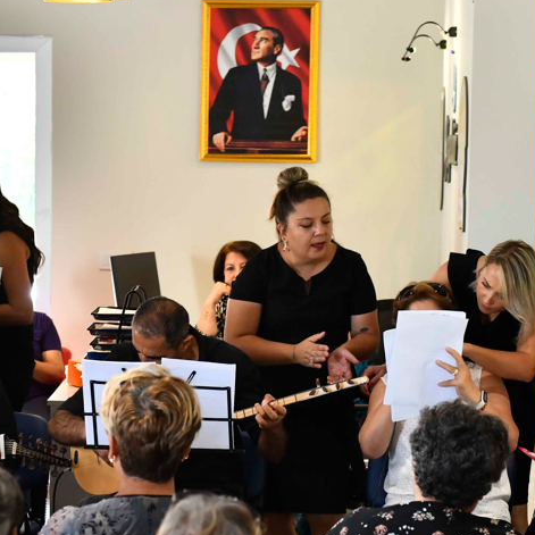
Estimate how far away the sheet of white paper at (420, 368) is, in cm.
425.0
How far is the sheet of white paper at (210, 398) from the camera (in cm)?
419.9
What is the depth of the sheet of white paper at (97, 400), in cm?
428.9
